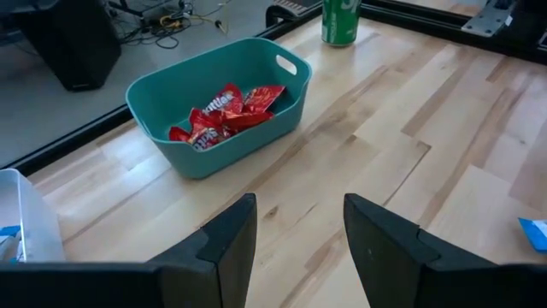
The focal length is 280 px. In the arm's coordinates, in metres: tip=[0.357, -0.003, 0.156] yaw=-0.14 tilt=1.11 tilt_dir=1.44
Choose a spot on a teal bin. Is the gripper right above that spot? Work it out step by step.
Teal bin: pixel (214, 112)
Going straight down, the gripper lands: below the image
Gap right in the image ≈ -0.094 m
Gap up in the image ≈ 0.230 m
Image right, in the arm's axes = (cos(yaw), sin(yaw)) = (cos(-0.14), sin(-0.14)) = (0.990, -0.140)
Image up, in the arm's axes = (-sin(yaw), cos(yaw)) = (0.140, 0.990)
Move = gap right · image right + gap up · image up = -0.094 · (0.990, -0.140) + 0.230 · (0.140, 0.990) = (-0.061, 0.241) m
Goal = tip + move = (0.357, -0.003) + (-0.061, 0.241) = (0.296, 0.238) m
Distance to move = √((-0.061)² + 0.241²) = 0.249 m
Lined up (within 0.02 m)? 0.249 ≥ 0.02, so no
